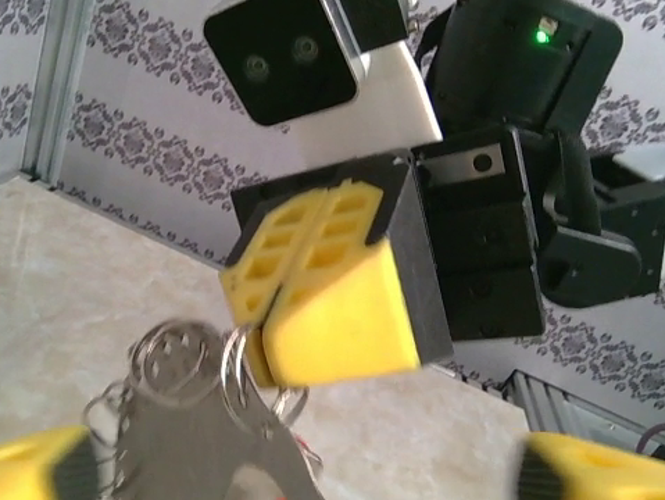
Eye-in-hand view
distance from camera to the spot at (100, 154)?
Around 74.2 centimeters.
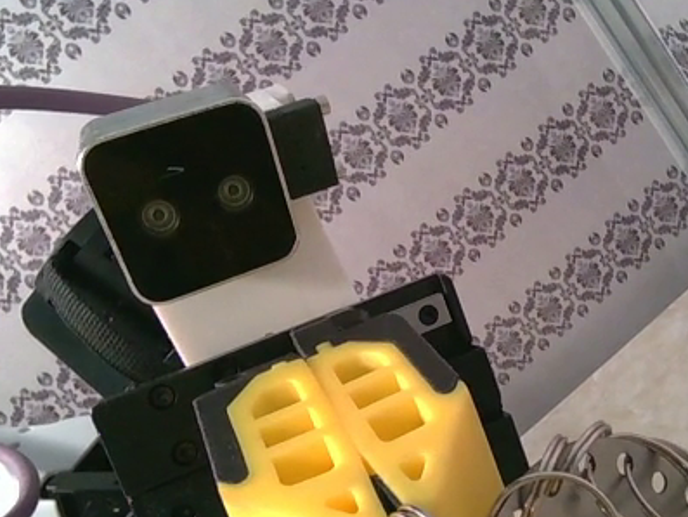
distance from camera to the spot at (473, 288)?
Around 74.4 centimeters.
